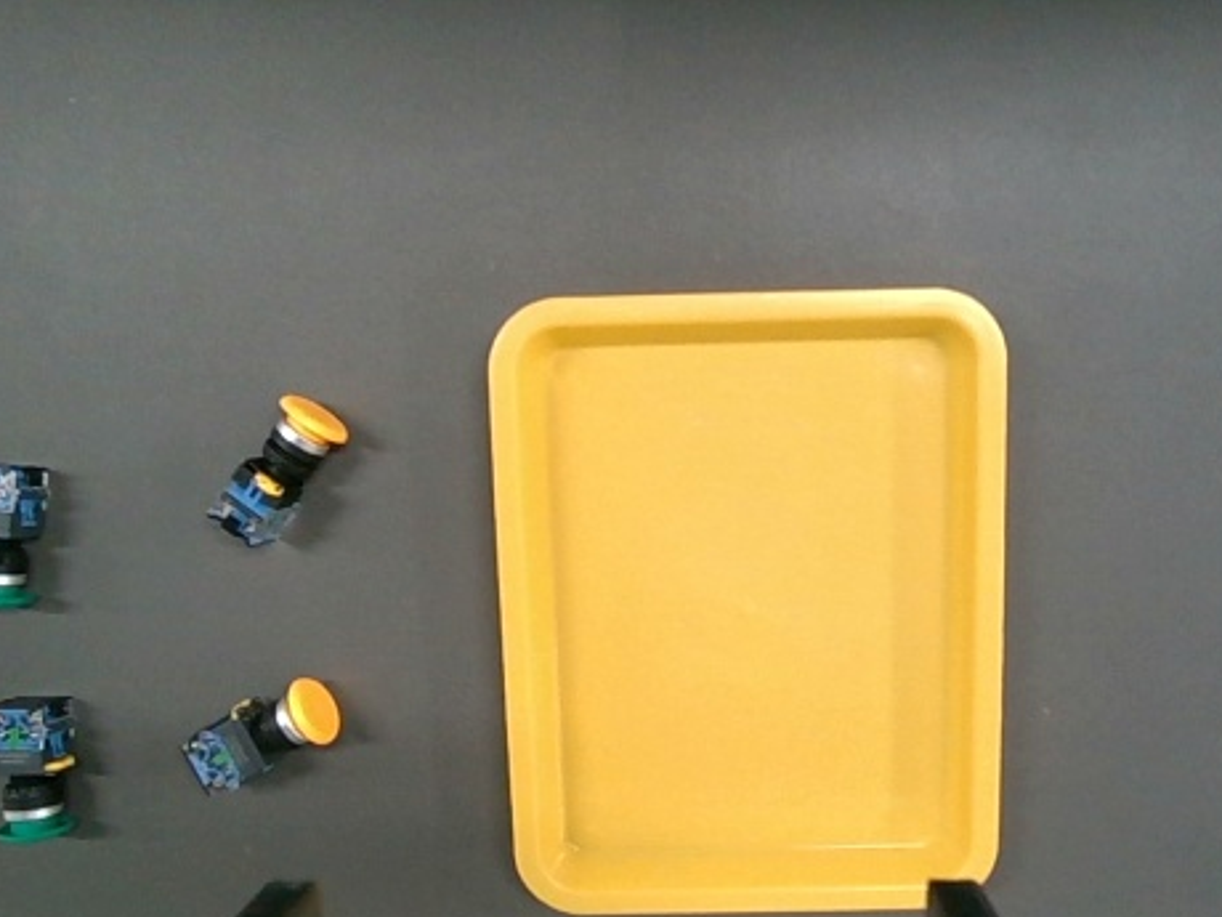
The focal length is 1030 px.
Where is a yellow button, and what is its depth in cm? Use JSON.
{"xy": [320, 423], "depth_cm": 53.5}
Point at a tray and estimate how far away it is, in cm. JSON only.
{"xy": [750, 485], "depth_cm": 55.7}
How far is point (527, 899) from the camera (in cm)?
59.8
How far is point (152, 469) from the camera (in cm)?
57.0
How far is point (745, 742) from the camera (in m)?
0.577
